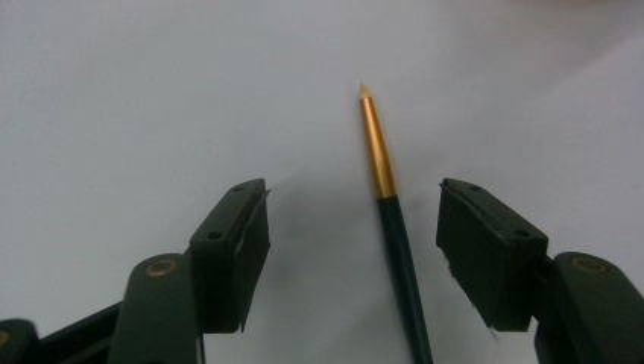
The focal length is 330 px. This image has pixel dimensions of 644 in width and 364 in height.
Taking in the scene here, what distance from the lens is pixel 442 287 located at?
12.4 cm

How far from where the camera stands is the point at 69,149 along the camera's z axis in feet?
0.397

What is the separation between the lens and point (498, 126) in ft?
0.395

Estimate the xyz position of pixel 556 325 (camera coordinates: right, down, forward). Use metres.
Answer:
(0.044, 0.027, 0.061)

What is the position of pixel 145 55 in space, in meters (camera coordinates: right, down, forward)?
(-0.065, -0.046, 0.119)

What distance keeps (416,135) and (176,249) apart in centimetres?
9.9

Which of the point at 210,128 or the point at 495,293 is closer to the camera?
the point at 495,293

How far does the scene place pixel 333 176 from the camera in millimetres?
121

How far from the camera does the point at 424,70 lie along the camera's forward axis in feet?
0.392

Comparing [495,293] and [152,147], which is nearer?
[495,293]

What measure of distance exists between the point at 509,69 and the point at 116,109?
145 mm

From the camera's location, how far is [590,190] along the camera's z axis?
0.399 feet

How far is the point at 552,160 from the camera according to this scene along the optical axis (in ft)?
0.397

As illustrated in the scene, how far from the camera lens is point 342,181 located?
0.121 m

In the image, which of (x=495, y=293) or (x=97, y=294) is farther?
(x=97, y=294)

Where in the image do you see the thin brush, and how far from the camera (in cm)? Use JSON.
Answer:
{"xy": [392, 228], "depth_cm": 11.9}

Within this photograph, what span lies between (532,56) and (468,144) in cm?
3.9

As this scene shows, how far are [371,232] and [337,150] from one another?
0.033 meters
